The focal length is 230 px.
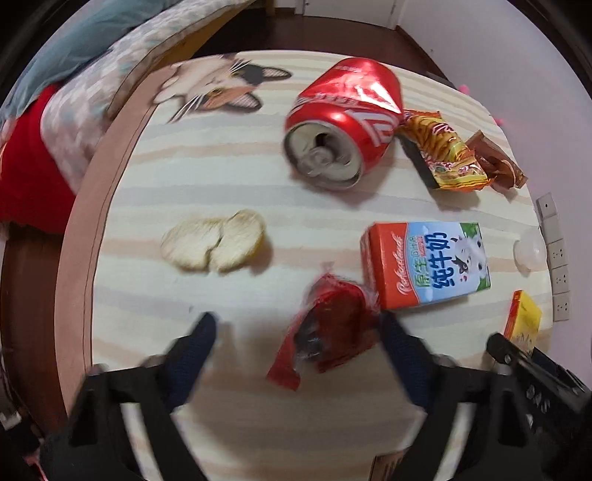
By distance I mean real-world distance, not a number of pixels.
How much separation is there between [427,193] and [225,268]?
170 mm

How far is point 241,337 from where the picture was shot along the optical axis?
0.130 m

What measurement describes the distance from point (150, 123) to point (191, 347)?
231 millimetres

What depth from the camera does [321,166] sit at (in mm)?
142

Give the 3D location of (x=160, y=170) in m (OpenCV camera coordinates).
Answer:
(-0.116, -0.061, 0.165)

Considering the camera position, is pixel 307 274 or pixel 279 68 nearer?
pixel 307 274

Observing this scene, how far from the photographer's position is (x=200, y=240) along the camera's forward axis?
0.147 metres

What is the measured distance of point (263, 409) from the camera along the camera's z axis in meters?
0.116

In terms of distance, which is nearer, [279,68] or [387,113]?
[387,113]

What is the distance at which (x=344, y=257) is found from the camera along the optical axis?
0.487 ft

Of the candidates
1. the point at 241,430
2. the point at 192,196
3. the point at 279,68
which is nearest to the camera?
the point at 241,430

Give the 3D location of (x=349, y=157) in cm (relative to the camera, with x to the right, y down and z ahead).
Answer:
(3.1, -4.8, 12.4)

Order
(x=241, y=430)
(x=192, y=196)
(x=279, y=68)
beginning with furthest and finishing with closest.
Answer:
(x=279, y=68) > (x=192, y=196) > (x=241, y=430)

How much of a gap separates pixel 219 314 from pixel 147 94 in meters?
0.289

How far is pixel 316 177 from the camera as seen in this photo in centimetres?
15.4

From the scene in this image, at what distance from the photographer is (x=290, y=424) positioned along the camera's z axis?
113 millimetres

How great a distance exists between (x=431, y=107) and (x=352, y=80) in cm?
15.7

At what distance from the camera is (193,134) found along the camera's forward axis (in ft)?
0.580

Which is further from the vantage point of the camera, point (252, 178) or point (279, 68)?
point (279, 68)

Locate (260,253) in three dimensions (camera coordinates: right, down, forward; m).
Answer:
(-0.023, 0.008, 0.147)

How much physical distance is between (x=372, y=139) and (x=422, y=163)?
0.090 meters

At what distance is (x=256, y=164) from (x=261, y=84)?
0.115 metres

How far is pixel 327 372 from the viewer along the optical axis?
126 mm
